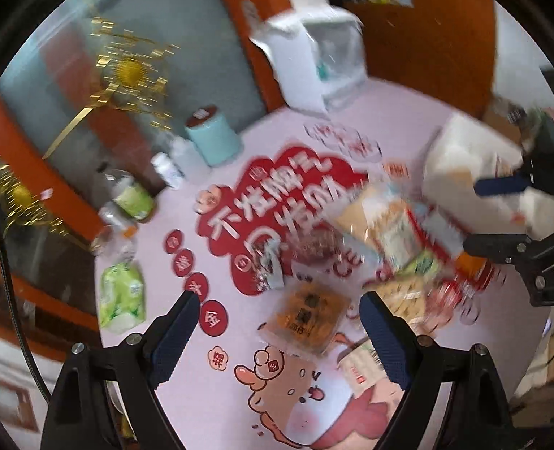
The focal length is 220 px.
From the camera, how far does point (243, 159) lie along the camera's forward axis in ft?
1.752

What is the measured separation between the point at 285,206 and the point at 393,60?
80.67 inches

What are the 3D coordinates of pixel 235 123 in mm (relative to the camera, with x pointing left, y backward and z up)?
(129, -633, 315)

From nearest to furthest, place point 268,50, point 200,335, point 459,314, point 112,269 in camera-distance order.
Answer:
1. point 459,314
2. point 200,335
3. point 112,269
4. point 268,50

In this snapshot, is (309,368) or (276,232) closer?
(309,368)

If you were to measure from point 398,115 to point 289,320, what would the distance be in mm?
580

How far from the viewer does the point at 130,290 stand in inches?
14.69

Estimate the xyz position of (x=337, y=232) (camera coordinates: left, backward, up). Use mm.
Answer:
(-96, -348, -12)

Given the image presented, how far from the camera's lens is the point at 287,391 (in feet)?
0.787

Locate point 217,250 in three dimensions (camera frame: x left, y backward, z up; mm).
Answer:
(111, -401, -47)

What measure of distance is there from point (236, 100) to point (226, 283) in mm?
525

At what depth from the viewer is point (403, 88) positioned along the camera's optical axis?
57.8 centimetres

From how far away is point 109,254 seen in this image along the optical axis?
17.09 inches

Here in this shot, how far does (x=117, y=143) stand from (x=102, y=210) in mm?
177

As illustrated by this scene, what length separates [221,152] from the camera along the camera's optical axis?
1.704 ft

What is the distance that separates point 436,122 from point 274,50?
18.50 inches

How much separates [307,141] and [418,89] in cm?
182.6

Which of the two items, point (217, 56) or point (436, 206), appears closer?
point (436, 206)

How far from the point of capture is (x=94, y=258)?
0.562m

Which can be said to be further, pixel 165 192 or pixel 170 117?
pixel 165 192

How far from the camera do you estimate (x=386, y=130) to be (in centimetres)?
47.0

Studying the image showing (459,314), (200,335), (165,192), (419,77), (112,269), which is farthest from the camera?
(419,77)

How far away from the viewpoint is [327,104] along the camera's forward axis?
0.511 m
